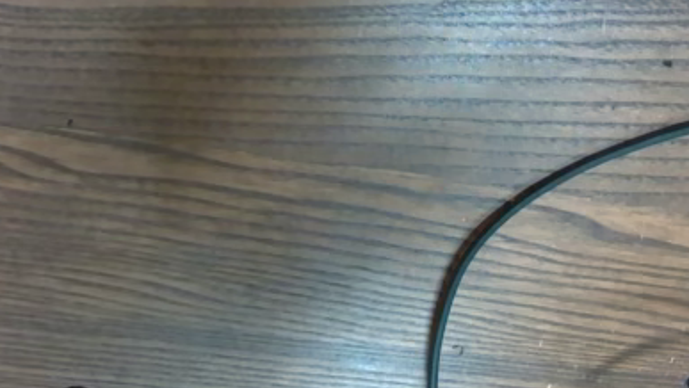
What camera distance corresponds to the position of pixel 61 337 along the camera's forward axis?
23.3 cm

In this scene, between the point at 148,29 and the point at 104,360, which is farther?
the point at 104,360

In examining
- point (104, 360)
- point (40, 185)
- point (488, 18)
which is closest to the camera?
point (488, 18)

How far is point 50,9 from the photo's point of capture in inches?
7.74

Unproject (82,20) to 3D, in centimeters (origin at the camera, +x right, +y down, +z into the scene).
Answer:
(-8.5, -5.6, 19.7)

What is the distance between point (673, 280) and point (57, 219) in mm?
238

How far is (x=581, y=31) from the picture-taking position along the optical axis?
0.637 feet

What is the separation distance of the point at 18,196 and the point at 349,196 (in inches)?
4.67

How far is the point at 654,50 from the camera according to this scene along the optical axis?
195 mm

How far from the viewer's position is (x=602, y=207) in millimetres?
212

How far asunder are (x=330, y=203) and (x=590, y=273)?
10.6 centimetres

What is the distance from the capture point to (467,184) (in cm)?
21.1

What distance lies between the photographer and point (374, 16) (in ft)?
0.64

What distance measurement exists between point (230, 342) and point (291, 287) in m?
0.04

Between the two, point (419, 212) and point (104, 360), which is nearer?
point (419, 212)

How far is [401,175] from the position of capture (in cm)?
21.0

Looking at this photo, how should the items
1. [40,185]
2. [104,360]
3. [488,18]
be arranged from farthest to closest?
1. [104,360]
2. [40,185]
3. [488,18]

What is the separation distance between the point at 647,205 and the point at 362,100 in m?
0.12

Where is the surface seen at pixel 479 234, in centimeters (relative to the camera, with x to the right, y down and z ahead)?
(5.2, 1.5, 21.6)

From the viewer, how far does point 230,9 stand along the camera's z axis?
0.640 ft

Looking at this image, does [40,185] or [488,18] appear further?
[40,185]

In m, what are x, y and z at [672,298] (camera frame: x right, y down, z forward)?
(0.133, 0.042, 0.223)
